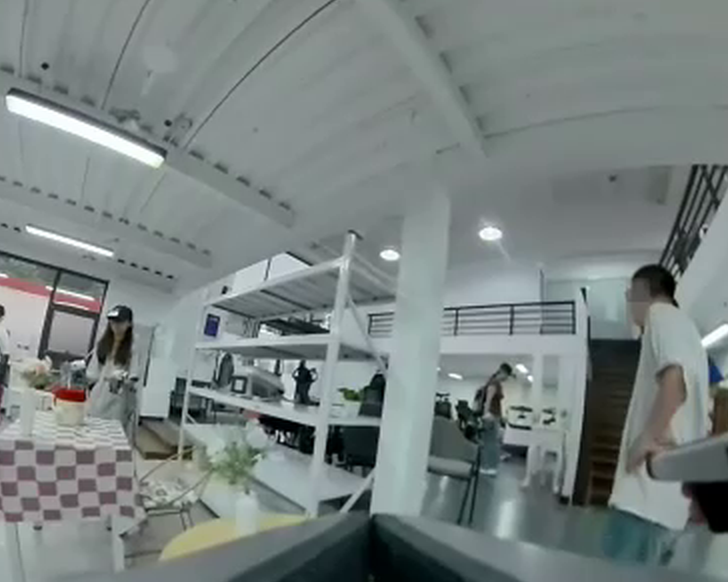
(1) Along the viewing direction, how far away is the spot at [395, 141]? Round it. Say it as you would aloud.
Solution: two hundred fourteen centimetres
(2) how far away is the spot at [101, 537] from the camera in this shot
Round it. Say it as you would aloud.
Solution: one hundred eleven centimetres
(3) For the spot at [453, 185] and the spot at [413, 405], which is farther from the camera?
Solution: the spot at [453, 185]
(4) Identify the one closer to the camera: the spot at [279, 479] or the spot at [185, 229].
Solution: the spot at [279, 479]
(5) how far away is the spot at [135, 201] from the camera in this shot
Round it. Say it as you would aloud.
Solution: two hundred ninety-five centimetres
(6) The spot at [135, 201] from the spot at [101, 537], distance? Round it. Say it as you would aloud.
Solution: three hundred twenty-five centimetres
